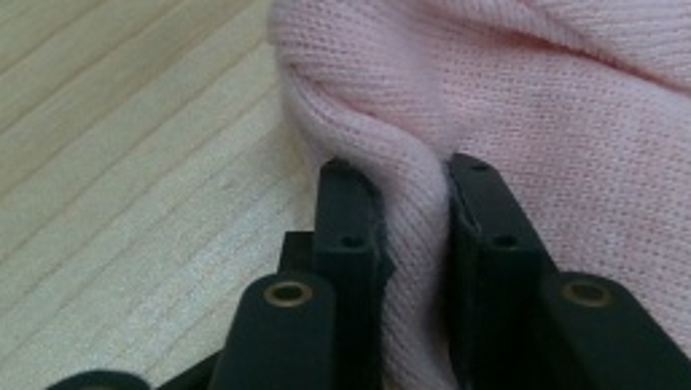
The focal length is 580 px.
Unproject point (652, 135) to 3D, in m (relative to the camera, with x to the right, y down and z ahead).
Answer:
(0.052, -0.010, 0.098)

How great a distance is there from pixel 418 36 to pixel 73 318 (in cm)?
7.8

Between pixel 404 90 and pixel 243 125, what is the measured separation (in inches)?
1.63

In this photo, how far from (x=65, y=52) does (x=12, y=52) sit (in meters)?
0.01

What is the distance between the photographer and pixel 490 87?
0.10 m

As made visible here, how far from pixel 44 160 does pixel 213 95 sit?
3.5cm

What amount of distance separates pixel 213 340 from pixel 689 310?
81 millimetres

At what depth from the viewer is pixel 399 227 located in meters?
0.09

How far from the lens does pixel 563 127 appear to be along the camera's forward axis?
0.329 ft

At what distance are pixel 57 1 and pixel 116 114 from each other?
0.03m

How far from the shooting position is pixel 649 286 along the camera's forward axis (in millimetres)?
95

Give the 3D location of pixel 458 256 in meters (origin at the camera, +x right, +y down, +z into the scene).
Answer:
(0.016, 0.009, 0.084)

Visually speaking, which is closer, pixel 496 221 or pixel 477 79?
pixel 496 221

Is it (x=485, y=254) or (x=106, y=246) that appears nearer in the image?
(x=485, y=254)

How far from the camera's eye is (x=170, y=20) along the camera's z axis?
0.403 feet

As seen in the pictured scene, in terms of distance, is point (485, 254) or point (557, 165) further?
point (557, 165)

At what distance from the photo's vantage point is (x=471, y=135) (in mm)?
103

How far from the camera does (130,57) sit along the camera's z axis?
11.9 cm

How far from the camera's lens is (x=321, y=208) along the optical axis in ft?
0.28

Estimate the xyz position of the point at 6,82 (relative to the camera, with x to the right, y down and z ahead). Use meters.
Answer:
(-0.068, -0.023, 0.115)

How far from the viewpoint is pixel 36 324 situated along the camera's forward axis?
0.10 meters
